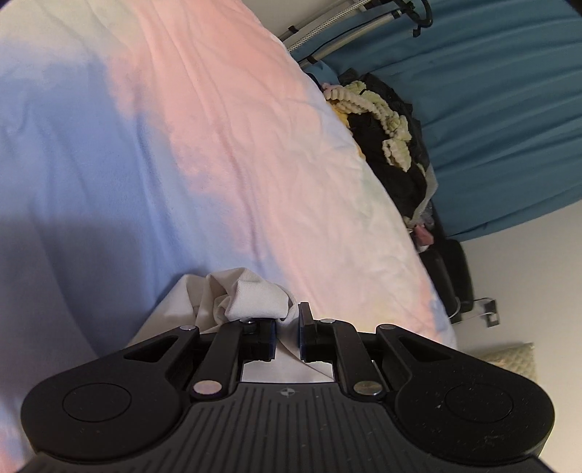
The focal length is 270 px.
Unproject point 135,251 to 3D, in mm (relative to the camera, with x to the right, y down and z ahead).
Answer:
(-83, 4, 132)

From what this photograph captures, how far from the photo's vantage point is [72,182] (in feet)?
0.352

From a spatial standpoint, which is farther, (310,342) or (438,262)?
(438,262)

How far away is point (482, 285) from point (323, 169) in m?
1.740

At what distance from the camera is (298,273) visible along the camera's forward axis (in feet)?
0.768

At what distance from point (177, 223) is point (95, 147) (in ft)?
0.233

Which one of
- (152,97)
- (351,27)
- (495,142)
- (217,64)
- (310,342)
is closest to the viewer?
(310,342)

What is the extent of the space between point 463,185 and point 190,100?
5.894 ft

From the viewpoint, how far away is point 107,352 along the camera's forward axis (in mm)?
104

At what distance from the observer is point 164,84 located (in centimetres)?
16.8

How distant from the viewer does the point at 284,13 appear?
0.987m

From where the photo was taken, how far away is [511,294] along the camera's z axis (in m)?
1.269

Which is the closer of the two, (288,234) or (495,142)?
(288,234)

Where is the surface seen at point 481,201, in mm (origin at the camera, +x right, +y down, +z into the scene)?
(1334, -296, 1511)

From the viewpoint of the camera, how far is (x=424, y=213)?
1473 mm

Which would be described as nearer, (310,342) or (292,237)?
(310,342)

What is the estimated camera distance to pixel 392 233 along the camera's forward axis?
1.744ft

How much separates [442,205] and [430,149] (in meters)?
0.452

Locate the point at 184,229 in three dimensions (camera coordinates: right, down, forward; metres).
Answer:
(-0.064, -0.009, 0.161)

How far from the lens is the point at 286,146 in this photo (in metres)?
0.279

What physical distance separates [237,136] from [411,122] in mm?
1256

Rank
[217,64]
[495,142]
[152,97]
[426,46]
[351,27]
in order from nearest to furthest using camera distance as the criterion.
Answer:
1. [152,97]
2. [217,64]
3. [351,27]
4. [426,46]
5. [495,142]

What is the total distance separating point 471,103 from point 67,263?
66.19 inches
